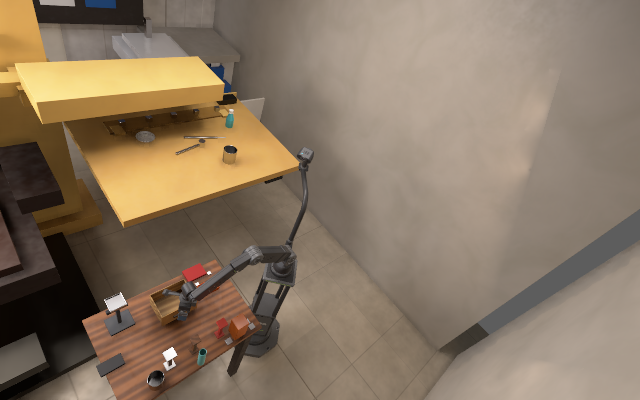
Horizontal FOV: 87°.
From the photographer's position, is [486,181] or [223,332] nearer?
[223,332]

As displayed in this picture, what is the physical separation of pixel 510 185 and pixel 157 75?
223.9 centimetres

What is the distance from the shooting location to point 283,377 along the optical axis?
8.093ft

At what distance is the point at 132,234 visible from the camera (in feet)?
9.409

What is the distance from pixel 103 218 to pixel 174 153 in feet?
4.212

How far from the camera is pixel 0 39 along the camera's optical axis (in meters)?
1.689

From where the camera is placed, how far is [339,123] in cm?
300.9

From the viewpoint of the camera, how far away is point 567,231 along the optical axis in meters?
1.990

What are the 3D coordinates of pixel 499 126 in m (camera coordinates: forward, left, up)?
(2.079, -1.104, 0.452)

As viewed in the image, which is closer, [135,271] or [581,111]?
[581,111]

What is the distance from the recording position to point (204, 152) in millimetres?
2219

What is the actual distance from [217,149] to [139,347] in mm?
1251

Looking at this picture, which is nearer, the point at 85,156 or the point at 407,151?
the point at 85,156

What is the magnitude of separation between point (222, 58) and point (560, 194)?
327.7cm

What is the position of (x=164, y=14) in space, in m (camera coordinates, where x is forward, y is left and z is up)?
(3.521, 1.620, 1.932)

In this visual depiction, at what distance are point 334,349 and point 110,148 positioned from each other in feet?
7.081

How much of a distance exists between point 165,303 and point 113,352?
11.83 inches

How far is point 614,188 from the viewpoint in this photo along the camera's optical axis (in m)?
1.773

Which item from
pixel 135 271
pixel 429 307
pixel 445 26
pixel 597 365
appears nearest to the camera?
pixel 597 365

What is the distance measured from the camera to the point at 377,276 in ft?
10.710

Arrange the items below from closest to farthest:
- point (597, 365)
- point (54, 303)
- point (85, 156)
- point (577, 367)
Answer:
1. point (597, 365)
2. point (577, 367)
3. point (85, 156)
4. point (54, 303)

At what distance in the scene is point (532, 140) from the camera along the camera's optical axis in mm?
1975

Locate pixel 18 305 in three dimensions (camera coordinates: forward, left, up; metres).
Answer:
(2.206, 1.967, -0.688)
